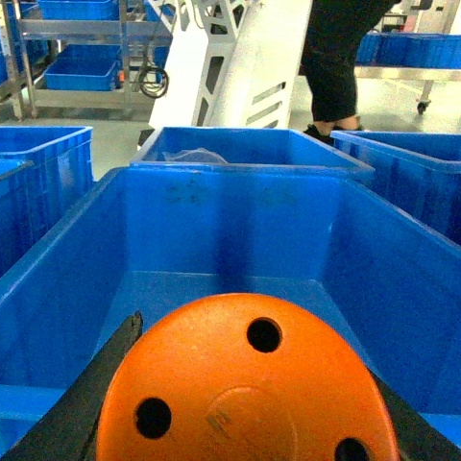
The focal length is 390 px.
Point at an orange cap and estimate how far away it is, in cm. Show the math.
Location: (247, 384)
Edges: (112, 376), (373, 376)
Span in the image = 373 - 112 = 261 px
True span ≈ 4.3 cm
Distance from the camera = focal length * true span / span in the image = 390 * 4.3 / 261 = 6.4 cm
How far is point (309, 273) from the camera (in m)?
0.567
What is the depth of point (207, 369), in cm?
6.2
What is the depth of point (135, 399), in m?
0.062
